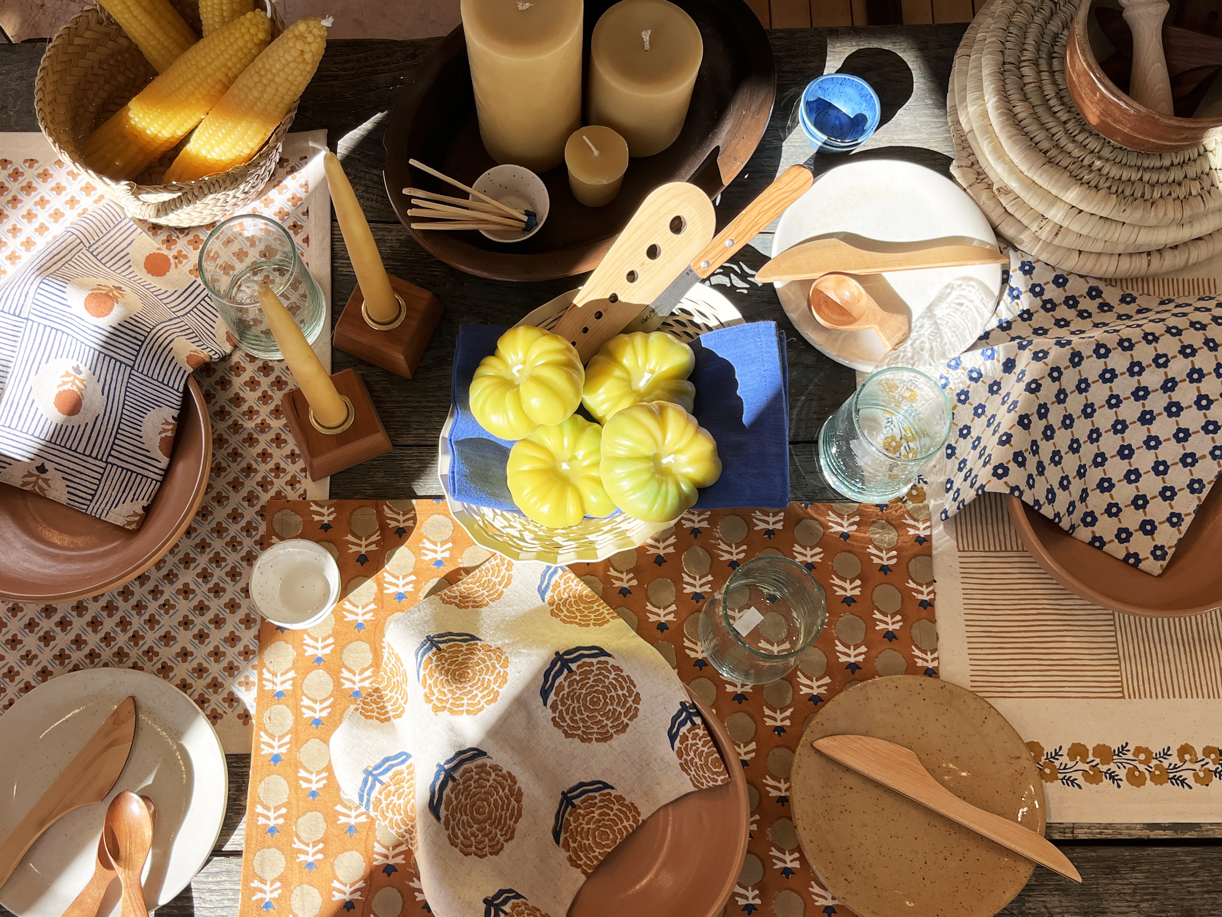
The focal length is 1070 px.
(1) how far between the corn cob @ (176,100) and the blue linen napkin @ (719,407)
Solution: 502 mm
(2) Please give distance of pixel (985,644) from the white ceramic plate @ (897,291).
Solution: 302 mm
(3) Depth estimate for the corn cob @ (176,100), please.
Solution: 865 mm
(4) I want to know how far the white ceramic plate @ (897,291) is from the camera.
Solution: 917 mm
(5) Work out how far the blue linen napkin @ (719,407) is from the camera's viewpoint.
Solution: 831 mm
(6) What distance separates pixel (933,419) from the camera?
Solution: 881 mm
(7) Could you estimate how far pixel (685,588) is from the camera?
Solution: 877 mm
